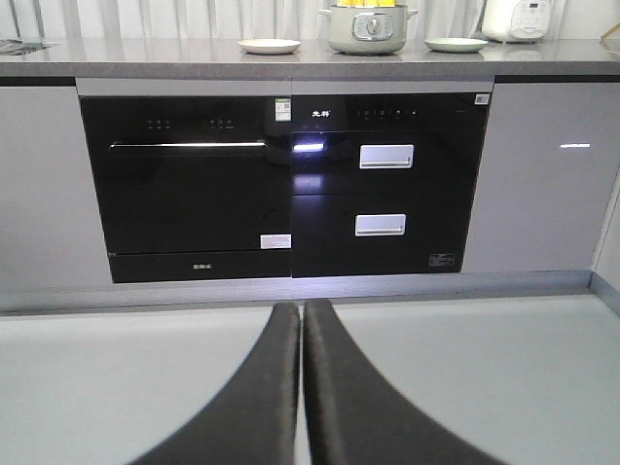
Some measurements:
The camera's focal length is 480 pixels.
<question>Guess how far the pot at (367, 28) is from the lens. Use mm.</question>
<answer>1359 mm</answer>
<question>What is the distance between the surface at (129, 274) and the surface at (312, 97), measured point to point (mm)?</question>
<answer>818 mm</answer>
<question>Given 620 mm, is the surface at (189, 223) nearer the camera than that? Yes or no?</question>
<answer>No</answer>
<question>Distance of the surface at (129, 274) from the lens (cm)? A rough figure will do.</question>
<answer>157 cm</answer>
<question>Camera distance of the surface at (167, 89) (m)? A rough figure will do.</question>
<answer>1.30 m</answer>
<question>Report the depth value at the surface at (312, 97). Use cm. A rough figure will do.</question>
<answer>135 cm</answer>
